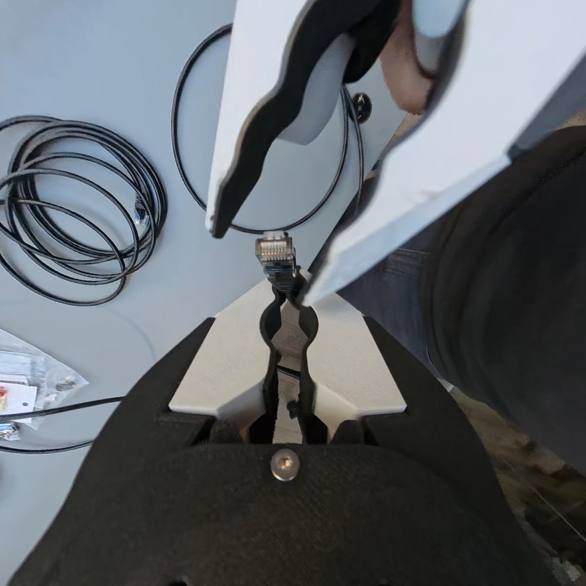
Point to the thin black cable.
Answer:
(181, 165)

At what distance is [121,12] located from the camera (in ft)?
0.838

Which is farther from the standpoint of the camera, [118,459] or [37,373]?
[37,373]

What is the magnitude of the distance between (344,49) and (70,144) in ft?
1.159

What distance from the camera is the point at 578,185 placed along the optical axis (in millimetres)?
207

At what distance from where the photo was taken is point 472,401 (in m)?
1.865

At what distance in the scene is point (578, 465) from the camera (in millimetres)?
205

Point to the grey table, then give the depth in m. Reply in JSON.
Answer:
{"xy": [95, 63], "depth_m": 0.265}

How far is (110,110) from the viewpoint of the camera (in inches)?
11.12

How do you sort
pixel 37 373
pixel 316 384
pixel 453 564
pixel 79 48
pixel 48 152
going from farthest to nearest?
pixel 37 373, pixel 48 152, pixel 79 48, pixel 316 384, pixel 453 564

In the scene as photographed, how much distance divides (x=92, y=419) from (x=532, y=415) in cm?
60.4

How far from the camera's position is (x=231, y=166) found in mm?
75

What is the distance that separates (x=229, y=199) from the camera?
8.3 centimetres

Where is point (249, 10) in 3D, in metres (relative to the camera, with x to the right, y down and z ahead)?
(-0.011, -0.074, 0.064)

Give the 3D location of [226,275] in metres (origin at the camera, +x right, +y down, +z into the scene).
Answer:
(-0.104, -0.028, 0.382)

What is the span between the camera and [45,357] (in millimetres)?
365

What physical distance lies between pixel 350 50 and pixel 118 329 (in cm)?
43.1

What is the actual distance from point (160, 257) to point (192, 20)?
0.272 meters

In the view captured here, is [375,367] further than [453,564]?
Yes

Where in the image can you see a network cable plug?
[275,258]
